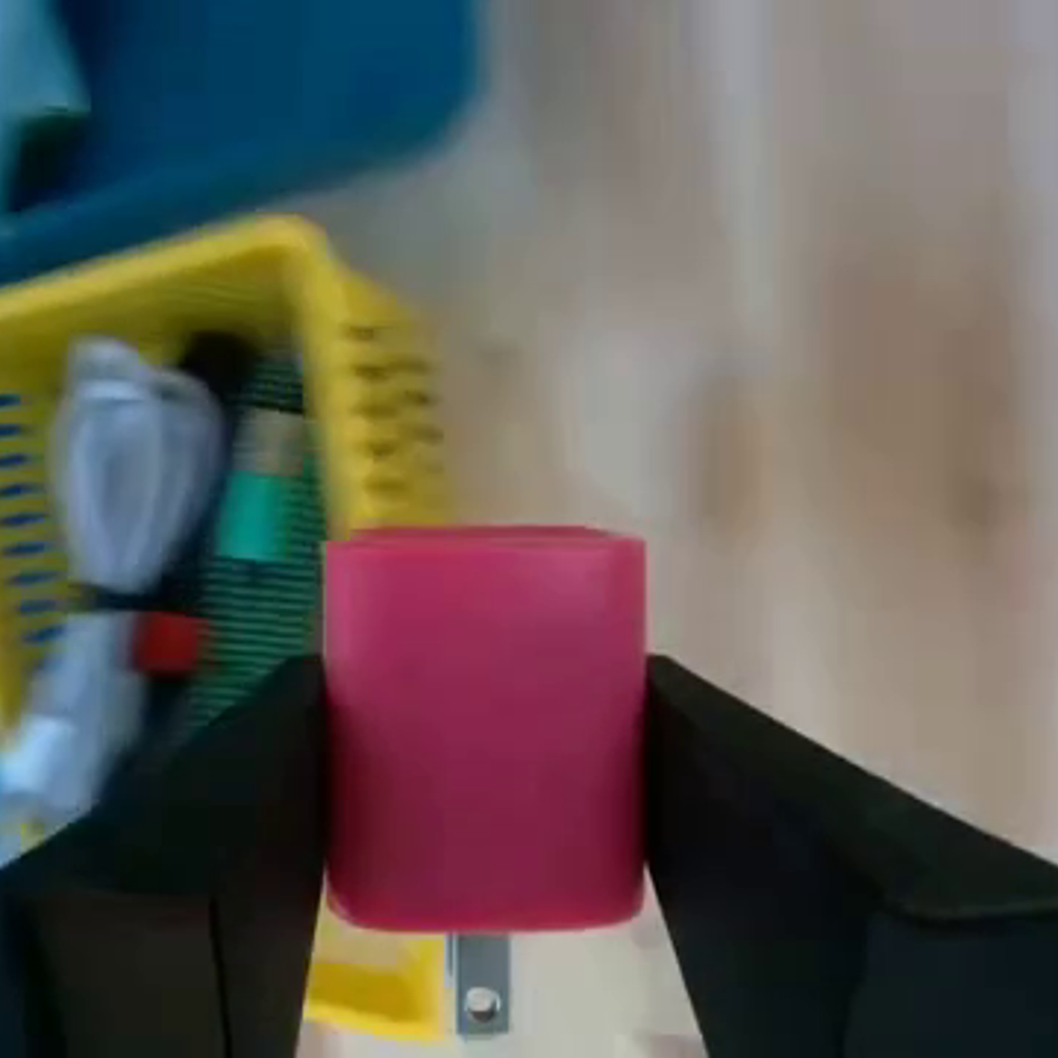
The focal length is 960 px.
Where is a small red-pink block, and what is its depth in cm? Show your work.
Position in the image: (483, 721)
Edge pixels: (330, 730), (642, 730)
Apparent size = 642 − 330 = 312 px
True size ≈ 3.0 cm
Distance = focal length × true size / apparent size = 960 × 3.0 / 312 = 9.2 cm
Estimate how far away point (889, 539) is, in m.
0.17
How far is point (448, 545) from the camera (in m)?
0.09
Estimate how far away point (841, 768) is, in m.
0.08
